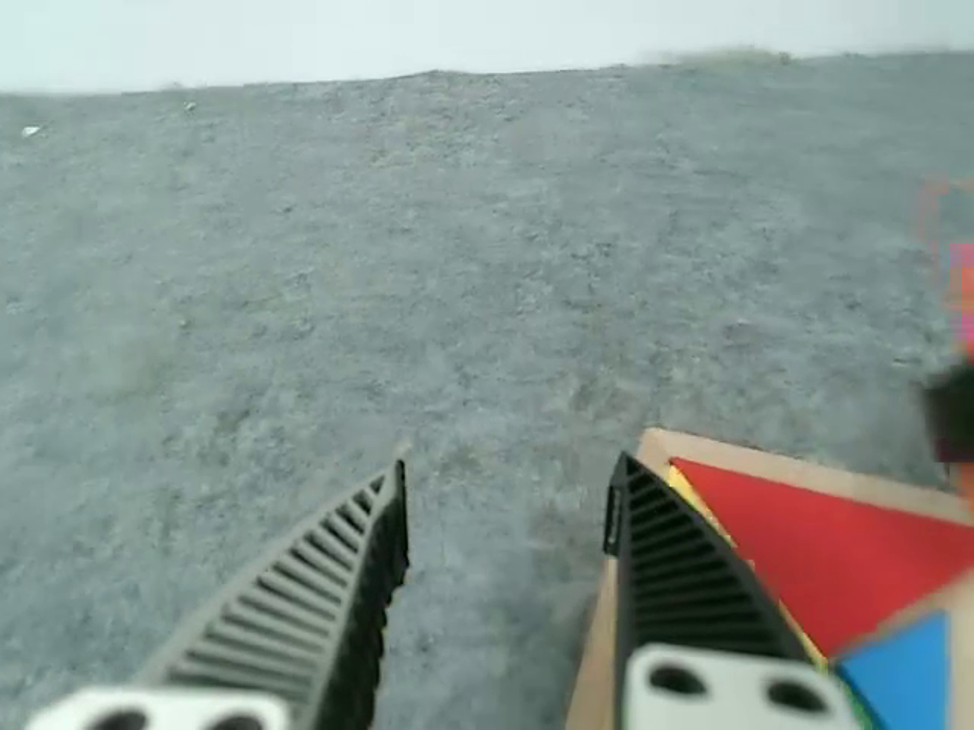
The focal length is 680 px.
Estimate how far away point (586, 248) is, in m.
0.264
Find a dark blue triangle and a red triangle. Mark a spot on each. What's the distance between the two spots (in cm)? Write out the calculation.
Dark blue triangle: at (898, 672), depth ≈ 16.3 cm
Red triangle: at (843, 561), depth ≈ 18.2 cm
Difference across the image ≈ 2.2 cm
Depth difference = 18.2 - 16.3 = 1.9 cm
Straight-line distance = √(difference across the image² + depth difference²) = √(2.2² + 1.9²) = 2.9 cm
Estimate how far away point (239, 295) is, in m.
0.274
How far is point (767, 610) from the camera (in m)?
0.086
